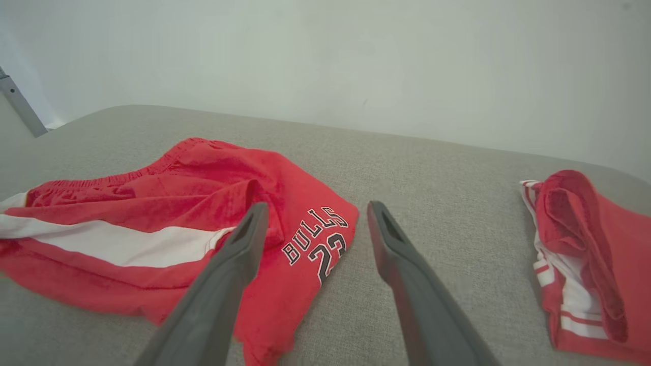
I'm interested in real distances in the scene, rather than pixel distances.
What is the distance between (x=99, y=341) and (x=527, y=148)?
70.1 cm

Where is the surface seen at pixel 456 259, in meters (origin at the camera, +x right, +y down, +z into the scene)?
(0.115, 0.051, 0.219)

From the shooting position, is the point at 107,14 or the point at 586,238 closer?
the point at 586,238

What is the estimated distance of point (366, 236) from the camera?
0.776ft

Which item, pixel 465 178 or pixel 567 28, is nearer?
pixel 465 178

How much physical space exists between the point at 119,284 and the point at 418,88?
0.550 m

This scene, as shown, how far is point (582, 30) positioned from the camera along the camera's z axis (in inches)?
14.83

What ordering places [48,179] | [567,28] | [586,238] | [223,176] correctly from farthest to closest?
[567,28], [48,179], [223,176], [586,238]

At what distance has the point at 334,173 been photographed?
312mm

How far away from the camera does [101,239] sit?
213 millimetres

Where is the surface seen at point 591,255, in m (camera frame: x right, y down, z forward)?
(0.205, 0.042, 0.184)

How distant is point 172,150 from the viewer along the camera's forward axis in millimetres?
287

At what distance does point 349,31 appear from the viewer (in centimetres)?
47.2

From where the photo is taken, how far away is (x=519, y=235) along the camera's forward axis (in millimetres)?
239

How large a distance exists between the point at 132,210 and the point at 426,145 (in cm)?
38.1

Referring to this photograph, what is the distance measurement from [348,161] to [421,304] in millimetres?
278

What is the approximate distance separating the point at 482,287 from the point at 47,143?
0.654m

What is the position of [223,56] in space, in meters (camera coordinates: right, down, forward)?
(-0.240, -0.337, 0.569)

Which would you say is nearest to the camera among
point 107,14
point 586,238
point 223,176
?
point 586,238

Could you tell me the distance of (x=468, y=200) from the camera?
27.8cm

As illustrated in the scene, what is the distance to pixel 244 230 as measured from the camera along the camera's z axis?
0.095m

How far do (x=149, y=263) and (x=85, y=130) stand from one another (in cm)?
40.4

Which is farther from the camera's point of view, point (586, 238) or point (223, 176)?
point (223, 176)
